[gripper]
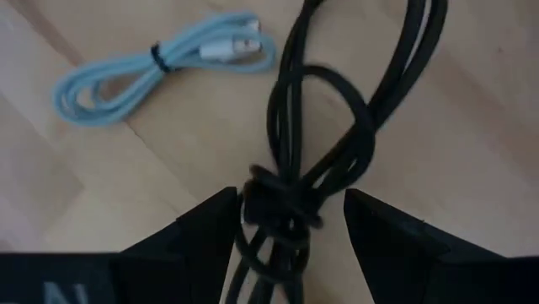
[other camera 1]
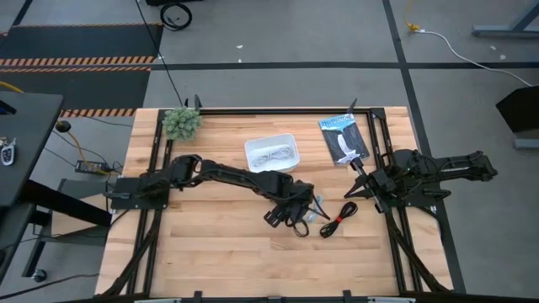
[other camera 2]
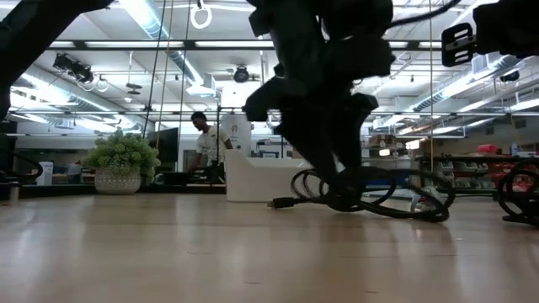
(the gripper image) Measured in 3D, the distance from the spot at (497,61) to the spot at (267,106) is 0.107m.
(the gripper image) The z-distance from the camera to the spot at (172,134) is 0.149m.
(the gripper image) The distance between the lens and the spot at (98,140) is 0.156m.
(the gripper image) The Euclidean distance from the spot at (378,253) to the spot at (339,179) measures 0.033m.
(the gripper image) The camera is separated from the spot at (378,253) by 0.081m.
